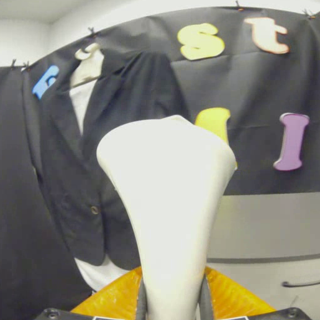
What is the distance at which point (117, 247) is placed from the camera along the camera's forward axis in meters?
0.356

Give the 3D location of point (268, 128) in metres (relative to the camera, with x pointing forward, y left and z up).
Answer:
(0.651, -0.389, 0.147)

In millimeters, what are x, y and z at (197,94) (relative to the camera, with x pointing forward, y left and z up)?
(709, -133, 288)

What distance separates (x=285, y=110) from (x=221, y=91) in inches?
9.98

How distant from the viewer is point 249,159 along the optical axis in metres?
0.689

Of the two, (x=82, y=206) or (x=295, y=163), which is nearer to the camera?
(x=82, y=206)

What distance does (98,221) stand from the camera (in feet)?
1.165

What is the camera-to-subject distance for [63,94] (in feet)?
1.212

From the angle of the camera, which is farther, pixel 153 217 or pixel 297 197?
pixel 297 197

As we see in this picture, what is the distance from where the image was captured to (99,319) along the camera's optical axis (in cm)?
5.2

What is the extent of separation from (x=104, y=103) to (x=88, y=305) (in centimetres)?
33.8

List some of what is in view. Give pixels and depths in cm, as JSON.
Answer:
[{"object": "dark suit jacket", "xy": [71, 166], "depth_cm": 37.4}, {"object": "white shirt", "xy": [83, 107], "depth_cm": 35.8}, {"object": "grey cabinet", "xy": [301, 228], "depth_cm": 25.4}, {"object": "white garment steamer", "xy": [169, 209], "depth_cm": 11.1}]

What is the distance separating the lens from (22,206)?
0.744m

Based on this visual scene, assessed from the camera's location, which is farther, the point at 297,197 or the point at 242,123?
the point at 242,123

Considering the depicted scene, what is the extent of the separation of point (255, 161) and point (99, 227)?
592 mm

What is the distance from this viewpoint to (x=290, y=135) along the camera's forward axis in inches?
24.49

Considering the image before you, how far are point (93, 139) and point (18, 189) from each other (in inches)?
27.34

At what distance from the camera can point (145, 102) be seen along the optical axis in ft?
1.069
